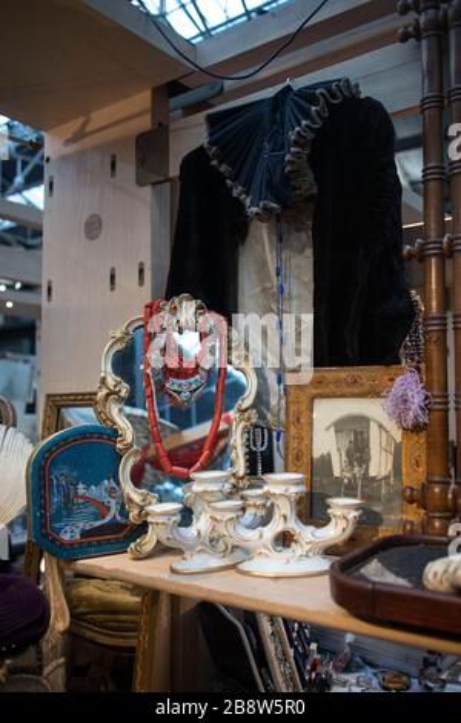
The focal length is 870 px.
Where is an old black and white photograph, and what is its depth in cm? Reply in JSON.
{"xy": [357, 459], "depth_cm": 155.2}
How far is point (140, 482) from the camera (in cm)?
161.9
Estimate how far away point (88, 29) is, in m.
1.82
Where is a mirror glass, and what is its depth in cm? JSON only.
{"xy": [175, 416], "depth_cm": 166.6}
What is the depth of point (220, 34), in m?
1.98
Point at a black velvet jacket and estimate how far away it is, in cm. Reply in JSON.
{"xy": [338, 237], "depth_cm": 174.3}
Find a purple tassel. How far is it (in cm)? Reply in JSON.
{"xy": [407, 402], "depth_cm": 146.3}
